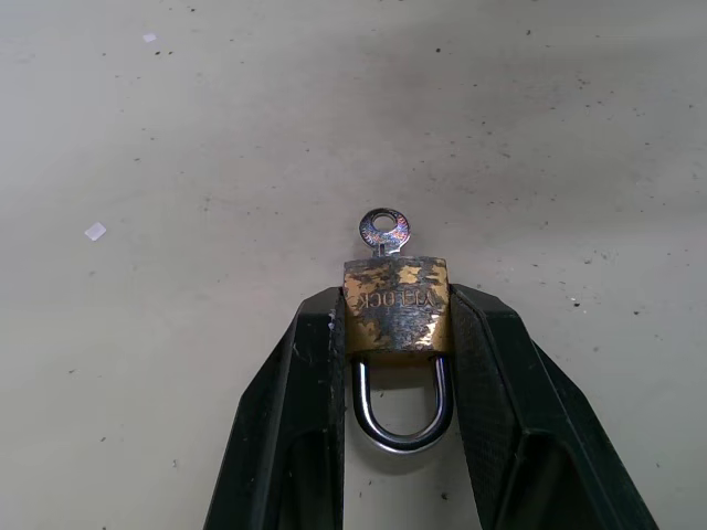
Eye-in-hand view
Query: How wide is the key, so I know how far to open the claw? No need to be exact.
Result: 1 cm
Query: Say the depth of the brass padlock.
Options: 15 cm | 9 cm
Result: 9 cm
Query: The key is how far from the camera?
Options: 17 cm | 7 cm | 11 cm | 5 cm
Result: 11 cm
